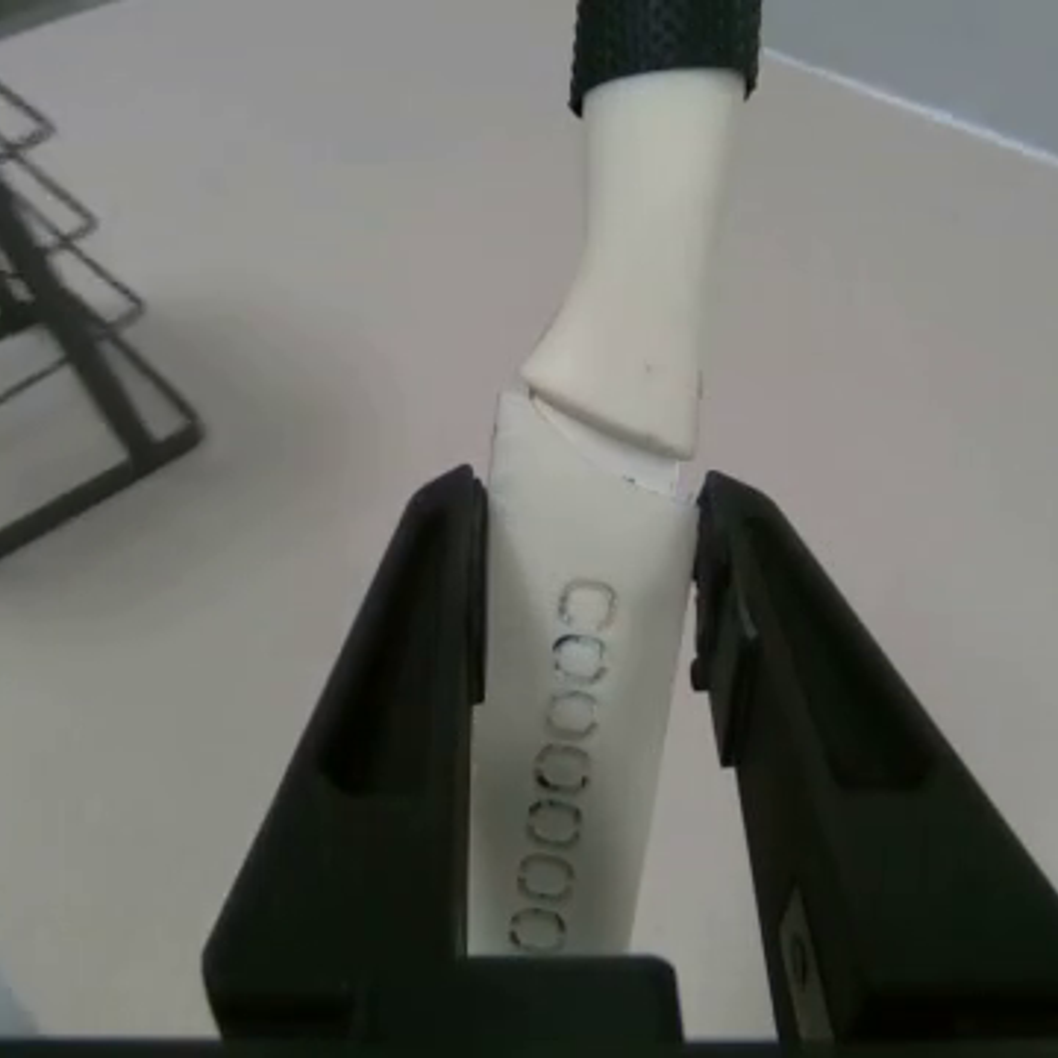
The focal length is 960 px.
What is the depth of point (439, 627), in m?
0.093
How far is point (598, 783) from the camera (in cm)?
12.1
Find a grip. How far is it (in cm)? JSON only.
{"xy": [636, 48], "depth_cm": 10.5}
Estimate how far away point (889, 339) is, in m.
0.405
